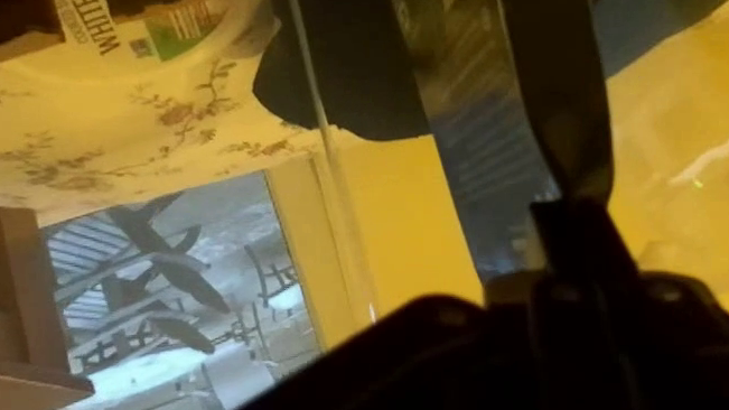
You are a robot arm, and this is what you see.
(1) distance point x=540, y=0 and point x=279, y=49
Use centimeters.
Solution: 27.0 centimeters
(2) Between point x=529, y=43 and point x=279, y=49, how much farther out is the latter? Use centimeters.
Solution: 25.6 centimeters
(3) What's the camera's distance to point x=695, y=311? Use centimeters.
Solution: 12.1 centimeters
